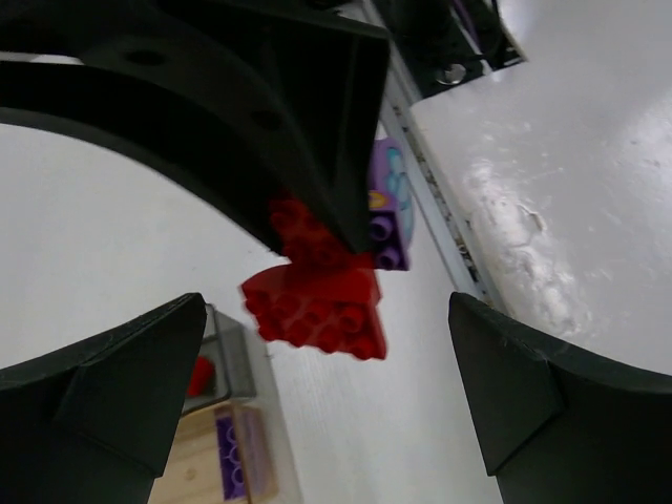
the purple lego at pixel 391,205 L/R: Right.
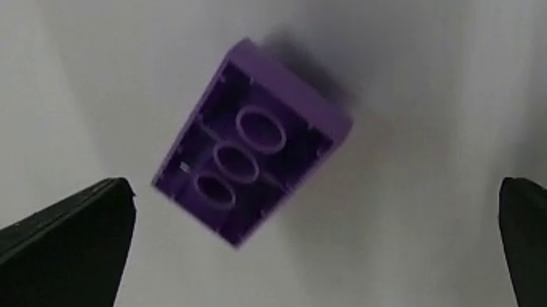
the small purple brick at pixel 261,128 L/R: Left.
